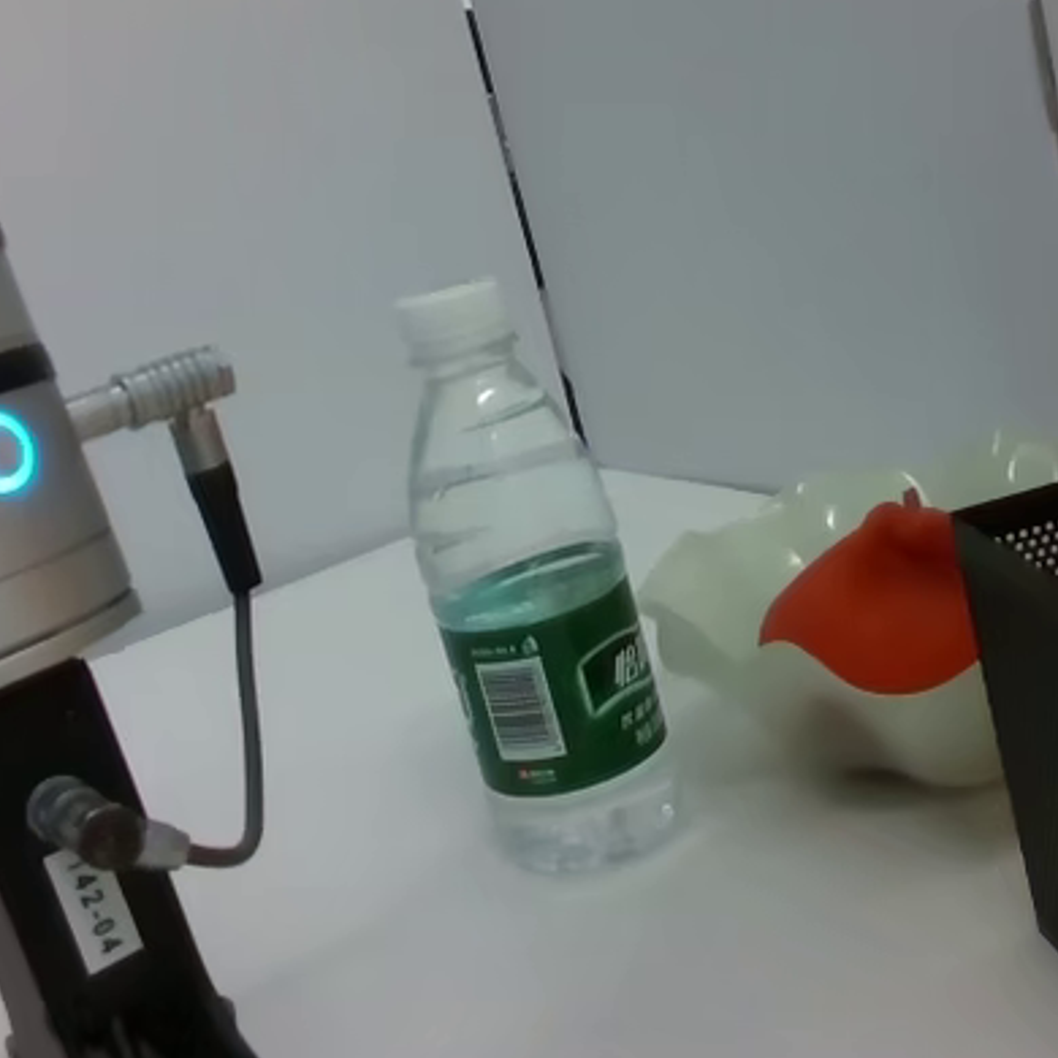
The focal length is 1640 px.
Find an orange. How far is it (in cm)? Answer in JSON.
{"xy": [872, 598], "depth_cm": 48.8}
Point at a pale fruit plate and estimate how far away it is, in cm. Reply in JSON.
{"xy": [709, 598], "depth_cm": 57.5}
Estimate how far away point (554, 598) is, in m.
0.474
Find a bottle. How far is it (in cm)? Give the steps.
Location: (546, 598)
Opposite edges: (448, 289), (604, 865)
Size in the image = √((604 − 448)² + (865 − 289)²) = 597 px
Real size ≈ 17.7 cm
Depth = focal length × real size ÷ size in the image = 1640 × 17.7 ÷ 597 = 48.6 cm
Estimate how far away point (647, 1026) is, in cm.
41.0
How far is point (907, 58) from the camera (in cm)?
65.5
